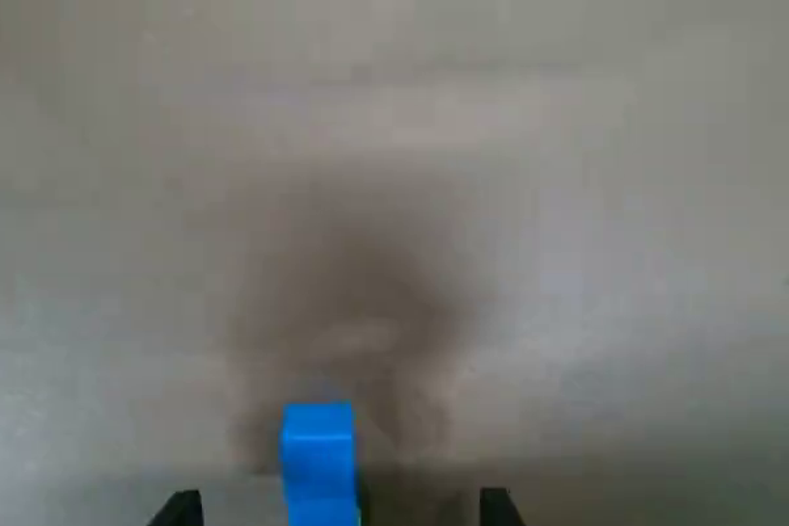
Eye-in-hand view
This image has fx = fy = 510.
Prompt: Determine the vertical component, in the gripper camera image, of the blue cube at pixel x=316, y=459's offset from the gripper's pointing line.
Options: 2.2 cm up | 2.2 cm down
Response: 2.2 cm up

Prompt: State the lateral offset of the blue cube at pixel x=316, y=459 with respect to the gripper tips.
Response: 0.6 cm left.

